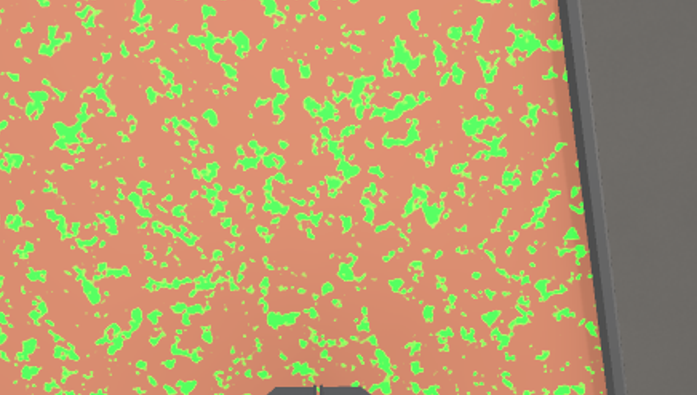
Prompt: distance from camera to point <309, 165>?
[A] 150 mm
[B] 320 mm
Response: A

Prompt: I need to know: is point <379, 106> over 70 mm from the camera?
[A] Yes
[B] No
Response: A

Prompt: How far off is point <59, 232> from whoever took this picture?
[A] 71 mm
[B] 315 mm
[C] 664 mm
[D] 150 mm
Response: D

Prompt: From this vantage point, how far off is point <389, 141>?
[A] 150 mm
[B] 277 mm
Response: A

